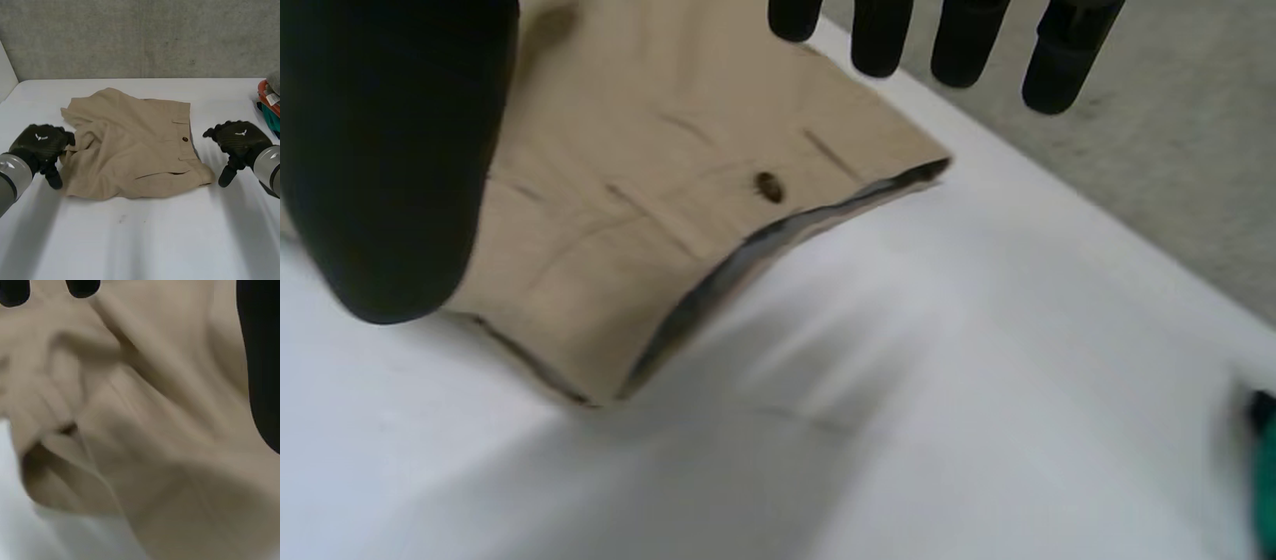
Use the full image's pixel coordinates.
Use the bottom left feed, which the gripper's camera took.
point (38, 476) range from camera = 28.0 centimeters.
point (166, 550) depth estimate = 20.7 centimeters.
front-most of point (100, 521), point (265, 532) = Point (265, 532).
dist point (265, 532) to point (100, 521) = 9.4 centimeters.
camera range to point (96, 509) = 25.1 centimeters.
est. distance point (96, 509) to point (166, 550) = 6.0 centimeters.
